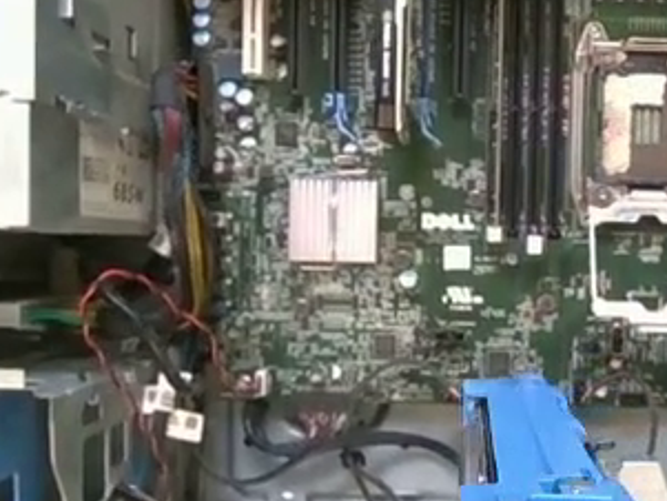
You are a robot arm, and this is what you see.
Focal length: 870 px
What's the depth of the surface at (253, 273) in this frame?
approximately 45.6 cm
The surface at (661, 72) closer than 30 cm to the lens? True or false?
false
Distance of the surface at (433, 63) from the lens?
approximately 44.0 cm
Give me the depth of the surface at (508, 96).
approximately 43.4 cm
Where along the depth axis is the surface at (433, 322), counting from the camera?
approximately 44.4 cm
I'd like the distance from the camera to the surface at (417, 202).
approximately 44.4 cm
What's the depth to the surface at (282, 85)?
approximately 45.3 cm
